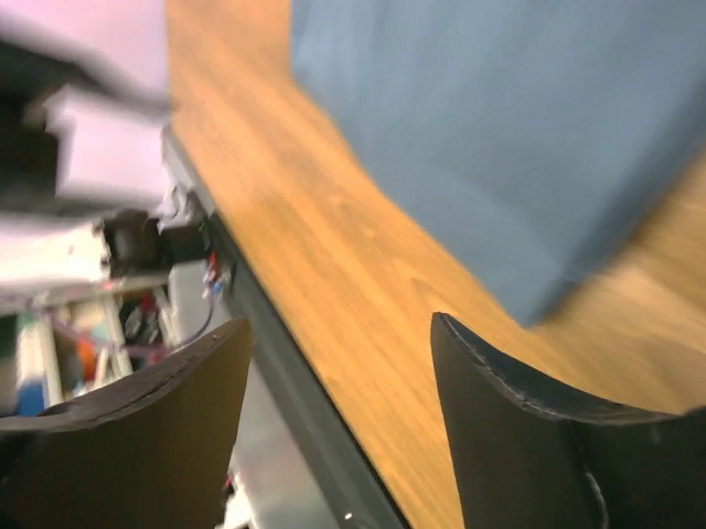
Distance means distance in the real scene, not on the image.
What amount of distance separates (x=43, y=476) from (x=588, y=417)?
72 mm

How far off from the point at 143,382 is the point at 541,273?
0.154 meters

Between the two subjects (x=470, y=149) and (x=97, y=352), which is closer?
(x=470, y=149)

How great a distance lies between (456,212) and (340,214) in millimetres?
133

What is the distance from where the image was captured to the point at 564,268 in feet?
0.568

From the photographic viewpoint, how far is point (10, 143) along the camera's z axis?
0.235 metres

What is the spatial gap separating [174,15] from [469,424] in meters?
0.670

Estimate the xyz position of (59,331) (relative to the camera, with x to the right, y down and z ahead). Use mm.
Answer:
(-1689, 362, 2462)

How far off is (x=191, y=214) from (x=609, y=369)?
24.33 inches

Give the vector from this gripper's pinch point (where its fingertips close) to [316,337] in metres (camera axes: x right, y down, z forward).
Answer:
(-0.032, 0.048, 0.268)

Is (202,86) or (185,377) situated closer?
(185,377)

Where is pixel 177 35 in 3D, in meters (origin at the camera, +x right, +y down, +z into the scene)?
(-0.245, -0.319, 0.594)

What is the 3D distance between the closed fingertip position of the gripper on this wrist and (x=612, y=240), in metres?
0.104

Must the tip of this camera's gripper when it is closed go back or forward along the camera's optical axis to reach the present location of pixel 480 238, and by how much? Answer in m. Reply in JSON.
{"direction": "forward", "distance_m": 0.058}

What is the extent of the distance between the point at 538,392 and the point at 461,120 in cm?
15.3

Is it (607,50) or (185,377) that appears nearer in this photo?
(185,377)

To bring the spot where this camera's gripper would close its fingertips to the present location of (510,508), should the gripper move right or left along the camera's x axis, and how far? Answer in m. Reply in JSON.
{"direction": "right", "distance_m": 0.032}

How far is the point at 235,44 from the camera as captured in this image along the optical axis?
0.433 meters

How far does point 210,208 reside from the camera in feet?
2.071

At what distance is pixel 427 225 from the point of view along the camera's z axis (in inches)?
9.23

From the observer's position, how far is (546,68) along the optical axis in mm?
166

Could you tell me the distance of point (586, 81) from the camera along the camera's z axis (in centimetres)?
15.5

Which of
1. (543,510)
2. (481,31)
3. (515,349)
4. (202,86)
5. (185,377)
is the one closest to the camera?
(543,510)

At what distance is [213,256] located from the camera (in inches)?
24.91

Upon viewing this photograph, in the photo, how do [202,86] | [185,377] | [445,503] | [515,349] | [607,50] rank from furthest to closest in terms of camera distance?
[202,86] > [445,503] > [515,349] > [607,50] > [185,377]

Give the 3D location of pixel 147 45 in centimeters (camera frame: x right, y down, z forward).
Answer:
(-33.5, -35.9, 69.6)

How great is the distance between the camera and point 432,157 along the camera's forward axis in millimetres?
221
